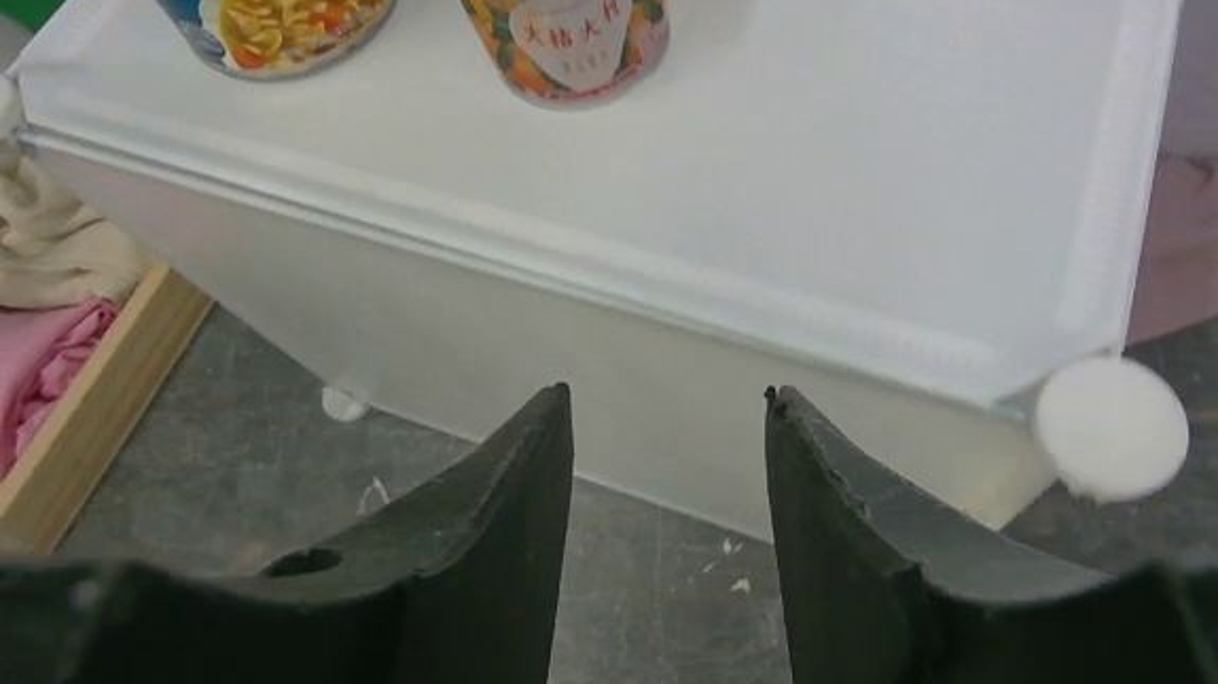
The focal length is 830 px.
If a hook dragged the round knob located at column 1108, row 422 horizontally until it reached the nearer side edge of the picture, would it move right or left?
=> right
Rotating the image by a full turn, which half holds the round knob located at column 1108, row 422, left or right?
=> right
